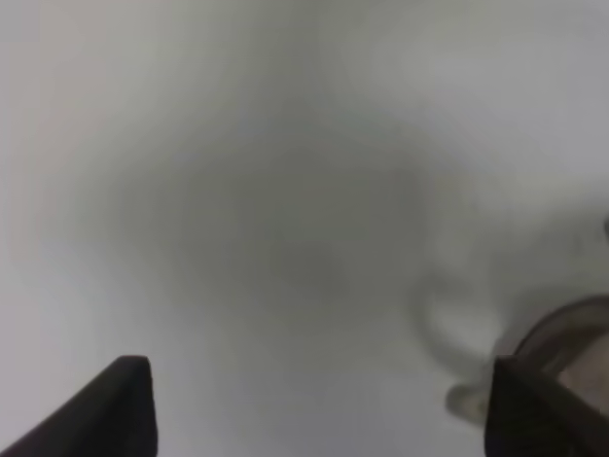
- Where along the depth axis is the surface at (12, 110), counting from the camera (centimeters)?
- 24.0 cm
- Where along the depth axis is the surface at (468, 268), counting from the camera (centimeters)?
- 23.9 cm
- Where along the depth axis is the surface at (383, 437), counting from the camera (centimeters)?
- 22.8 cm
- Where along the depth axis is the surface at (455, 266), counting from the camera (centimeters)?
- 23.9 cm
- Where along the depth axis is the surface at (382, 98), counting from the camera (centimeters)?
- 25.0 cm
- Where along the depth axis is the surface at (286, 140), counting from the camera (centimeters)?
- 24.4 cm
